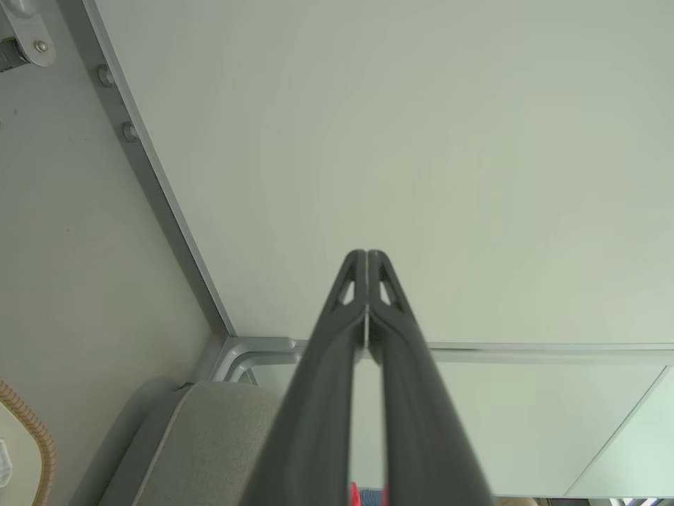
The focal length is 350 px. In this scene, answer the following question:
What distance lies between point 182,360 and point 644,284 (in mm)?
1035

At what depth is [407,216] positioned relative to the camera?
64.3cm

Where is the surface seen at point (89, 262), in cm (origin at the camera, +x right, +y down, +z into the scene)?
(-41.8, 1.6, 59.7)

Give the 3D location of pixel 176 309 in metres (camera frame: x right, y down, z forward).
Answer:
(-0.377, 0.133, 0.837)

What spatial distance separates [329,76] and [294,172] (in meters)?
0.176

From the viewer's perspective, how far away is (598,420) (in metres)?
0.972

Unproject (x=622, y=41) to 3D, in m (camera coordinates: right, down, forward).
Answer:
(0.376, -0.280, 0.406)

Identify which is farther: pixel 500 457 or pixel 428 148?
pixel 500 457

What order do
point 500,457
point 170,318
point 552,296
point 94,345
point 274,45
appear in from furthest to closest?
point 500,457 > point 170,318 > point 552,296 > point 94,345 > point 274,45

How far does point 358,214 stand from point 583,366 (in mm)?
702

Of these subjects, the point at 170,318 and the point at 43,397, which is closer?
the point at 43,397

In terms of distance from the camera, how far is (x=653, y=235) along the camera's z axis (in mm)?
574

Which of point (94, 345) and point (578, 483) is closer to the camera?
point (94, 345)

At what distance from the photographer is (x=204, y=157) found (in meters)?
0.627

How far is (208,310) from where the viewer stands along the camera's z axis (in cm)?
97.2

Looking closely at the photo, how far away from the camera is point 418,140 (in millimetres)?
546

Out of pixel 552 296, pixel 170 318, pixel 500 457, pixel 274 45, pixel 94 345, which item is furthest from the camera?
pixel 500 457

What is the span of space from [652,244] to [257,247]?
768 mm

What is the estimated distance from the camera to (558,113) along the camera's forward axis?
0.479m

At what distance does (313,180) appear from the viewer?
0.625 meters

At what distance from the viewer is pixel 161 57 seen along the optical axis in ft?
1.731

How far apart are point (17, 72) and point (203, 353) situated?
71.4cm

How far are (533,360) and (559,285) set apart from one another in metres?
0.265
